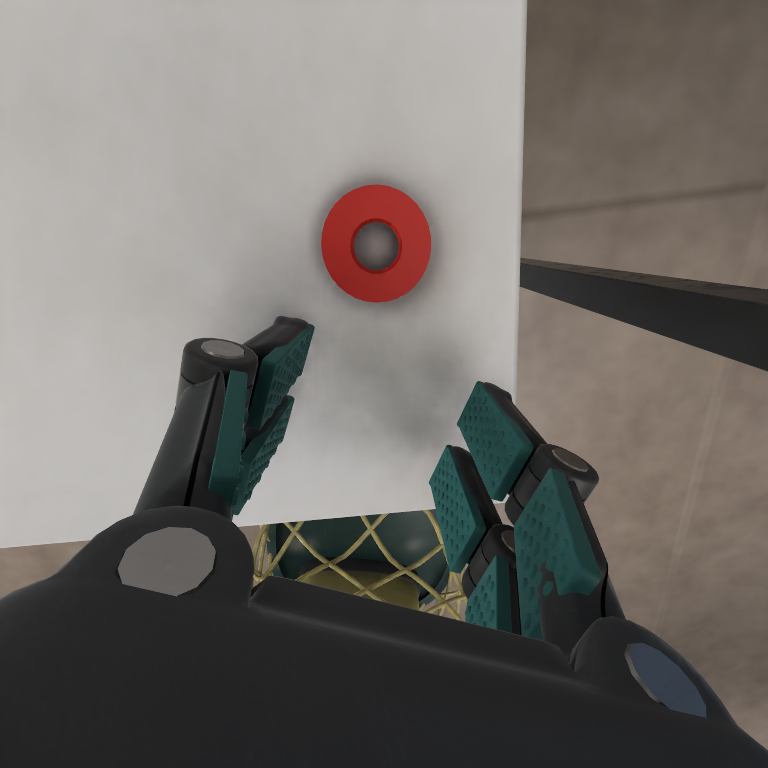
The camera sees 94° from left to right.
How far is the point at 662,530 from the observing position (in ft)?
3.758

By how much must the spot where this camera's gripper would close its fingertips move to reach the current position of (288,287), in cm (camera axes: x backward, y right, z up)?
(-1.5, -3.5, 5.5)

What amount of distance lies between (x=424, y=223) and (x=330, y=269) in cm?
3.8

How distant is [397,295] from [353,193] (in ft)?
0.124

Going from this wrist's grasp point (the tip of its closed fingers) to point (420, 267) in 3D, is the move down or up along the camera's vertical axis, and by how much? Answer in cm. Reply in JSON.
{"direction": "up", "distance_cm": 5.9}

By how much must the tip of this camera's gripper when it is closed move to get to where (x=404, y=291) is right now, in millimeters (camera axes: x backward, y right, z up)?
(-8, 11, 51)

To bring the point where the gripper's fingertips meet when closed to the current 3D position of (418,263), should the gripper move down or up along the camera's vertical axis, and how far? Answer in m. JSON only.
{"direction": "up", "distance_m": 0.061}

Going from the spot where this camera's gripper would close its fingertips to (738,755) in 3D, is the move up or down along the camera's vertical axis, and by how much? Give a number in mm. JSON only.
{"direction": "down", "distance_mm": 19}

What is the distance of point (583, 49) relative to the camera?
69.4 cm

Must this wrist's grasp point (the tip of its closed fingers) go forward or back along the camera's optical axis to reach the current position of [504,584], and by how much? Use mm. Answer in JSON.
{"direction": "back", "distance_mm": 39}

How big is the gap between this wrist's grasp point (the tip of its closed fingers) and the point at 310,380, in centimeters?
4.6

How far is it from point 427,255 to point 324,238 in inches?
1.49

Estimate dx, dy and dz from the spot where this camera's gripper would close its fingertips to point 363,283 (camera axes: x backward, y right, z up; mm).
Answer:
(-7, -5, 54)

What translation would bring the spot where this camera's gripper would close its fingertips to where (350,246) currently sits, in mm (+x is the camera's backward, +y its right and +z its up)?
(-2, -9, 66)

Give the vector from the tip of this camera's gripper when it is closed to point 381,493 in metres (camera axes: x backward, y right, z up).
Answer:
(-0.053, 0.002, -0.039)

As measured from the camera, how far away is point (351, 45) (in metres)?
0.115

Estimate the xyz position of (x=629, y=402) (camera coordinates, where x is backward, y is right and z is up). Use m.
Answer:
(-0.977, 0.671, -0.051)

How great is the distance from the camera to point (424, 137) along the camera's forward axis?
4.88 inches

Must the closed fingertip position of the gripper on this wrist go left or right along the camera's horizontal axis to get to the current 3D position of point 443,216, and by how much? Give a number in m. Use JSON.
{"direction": "right", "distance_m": 0.025}

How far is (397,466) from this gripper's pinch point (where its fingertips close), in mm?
53
